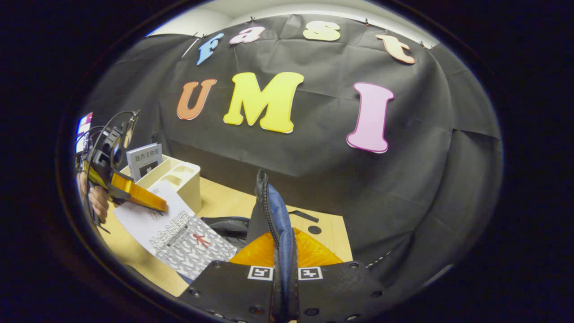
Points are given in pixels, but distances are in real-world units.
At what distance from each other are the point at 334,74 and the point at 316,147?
14.73 inches

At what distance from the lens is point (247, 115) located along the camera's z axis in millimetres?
606

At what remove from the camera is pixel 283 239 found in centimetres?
11.0

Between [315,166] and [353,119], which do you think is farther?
[315,166]

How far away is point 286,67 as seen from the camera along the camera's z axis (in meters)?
0.491

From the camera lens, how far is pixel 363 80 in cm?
41.1

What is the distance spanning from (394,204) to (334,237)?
12.38 inches

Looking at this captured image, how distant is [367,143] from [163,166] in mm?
789

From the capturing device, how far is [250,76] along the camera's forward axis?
1.793 feet

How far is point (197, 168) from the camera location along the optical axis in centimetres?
46.4

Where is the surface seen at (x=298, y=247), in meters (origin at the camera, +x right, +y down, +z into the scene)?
(0.011, 0.064, 0.102)

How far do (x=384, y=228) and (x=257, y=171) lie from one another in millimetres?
678

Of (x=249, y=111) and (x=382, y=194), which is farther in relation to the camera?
(x=249, y=111)

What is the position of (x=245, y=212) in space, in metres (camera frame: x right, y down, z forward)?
(-0.161, 0.178, 0.578)

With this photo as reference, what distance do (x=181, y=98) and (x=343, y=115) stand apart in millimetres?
983

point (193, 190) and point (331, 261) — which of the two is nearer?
point (331, 261)

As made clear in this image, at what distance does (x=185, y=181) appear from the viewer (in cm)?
38.3

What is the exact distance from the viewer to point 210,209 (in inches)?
21.51

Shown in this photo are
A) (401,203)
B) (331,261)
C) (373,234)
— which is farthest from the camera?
(373,234)

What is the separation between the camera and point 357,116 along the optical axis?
0.456 m

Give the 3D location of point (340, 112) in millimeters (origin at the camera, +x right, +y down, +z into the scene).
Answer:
(208, -265, 478)

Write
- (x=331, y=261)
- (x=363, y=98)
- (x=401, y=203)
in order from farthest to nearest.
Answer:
(x=401, y=203) → (x=363, y=98) → (x=331, y=261)

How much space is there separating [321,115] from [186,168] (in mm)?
552
